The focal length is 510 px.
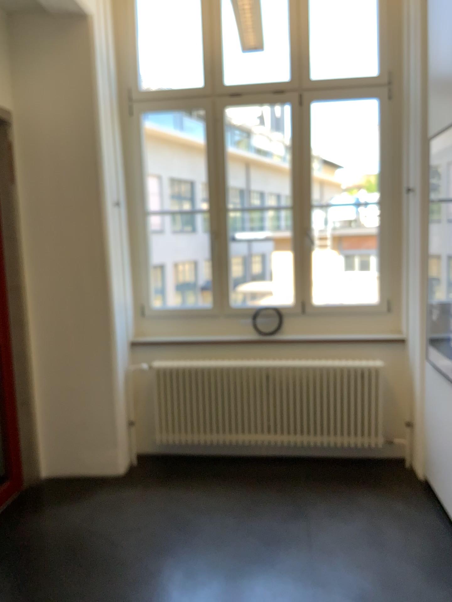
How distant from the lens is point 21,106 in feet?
10.7

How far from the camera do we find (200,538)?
275 cm

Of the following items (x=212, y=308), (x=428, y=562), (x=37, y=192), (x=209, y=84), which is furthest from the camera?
(x=212, y=308)

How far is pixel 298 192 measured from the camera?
146 inches

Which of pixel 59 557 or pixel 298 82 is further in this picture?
pixel 298 82

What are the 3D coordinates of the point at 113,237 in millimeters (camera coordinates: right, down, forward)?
(-794, -404, 3629)

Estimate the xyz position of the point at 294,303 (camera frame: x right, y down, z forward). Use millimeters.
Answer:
(520, 67, 3842)

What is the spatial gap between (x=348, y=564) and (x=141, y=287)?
92.0 inches

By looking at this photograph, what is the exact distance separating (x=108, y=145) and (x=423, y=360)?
2508 millimetres

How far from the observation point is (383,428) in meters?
3.68

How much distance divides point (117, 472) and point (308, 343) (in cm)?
162

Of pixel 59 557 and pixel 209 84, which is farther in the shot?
pixel 209 84

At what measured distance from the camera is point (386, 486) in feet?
10.6

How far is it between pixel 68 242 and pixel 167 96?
1.31 m

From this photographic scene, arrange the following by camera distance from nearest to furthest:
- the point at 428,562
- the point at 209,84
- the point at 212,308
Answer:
the point at 428,562 → the point at 209,84 → the point at 212,308

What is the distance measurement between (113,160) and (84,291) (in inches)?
39.1

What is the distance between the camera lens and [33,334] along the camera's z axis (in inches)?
134

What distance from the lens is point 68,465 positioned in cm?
356

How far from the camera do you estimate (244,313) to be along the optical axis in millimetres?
3904

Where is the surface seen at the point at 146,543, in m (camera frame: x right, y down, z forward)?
(-0.42, 1.32, 2.72)

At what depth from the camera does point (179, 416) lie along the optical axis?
371cm

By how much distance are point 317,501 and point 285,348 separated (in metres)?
1.07
